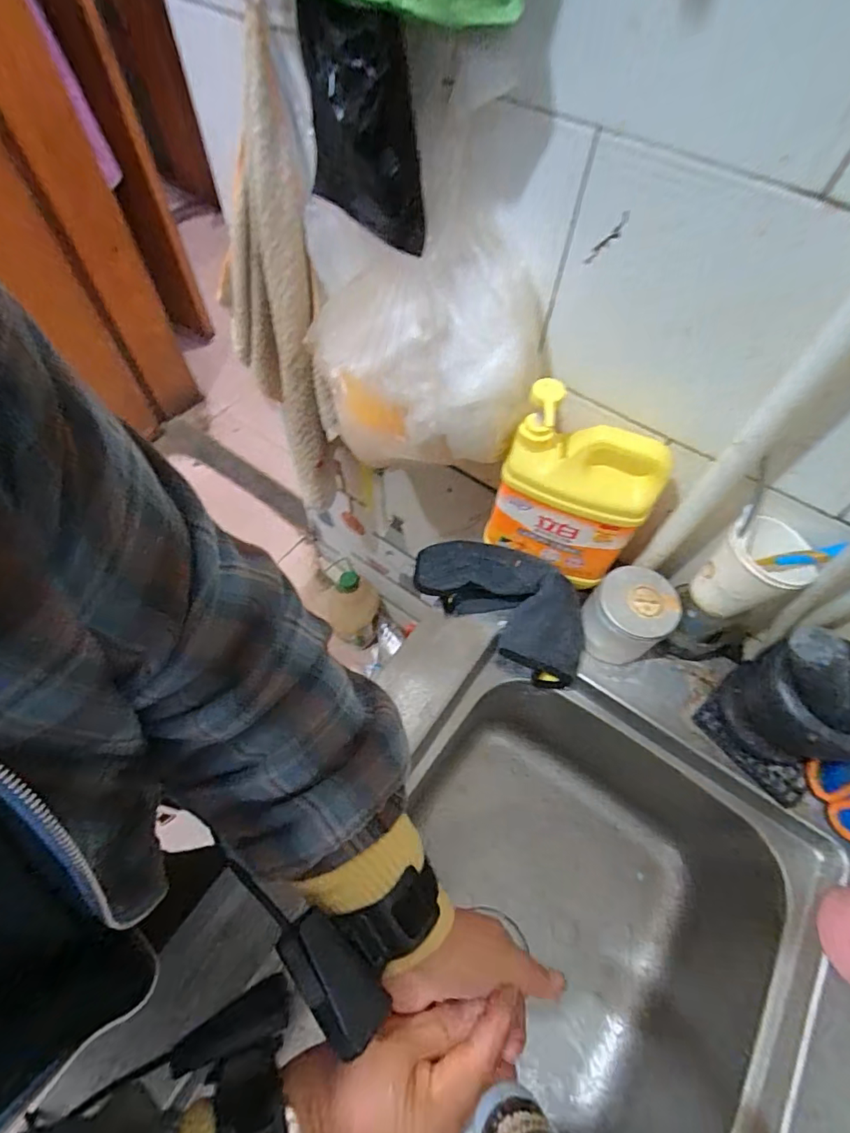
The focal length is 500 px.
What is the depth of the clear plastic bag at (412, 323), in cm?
50.0
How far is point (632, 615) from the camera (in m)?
0.518
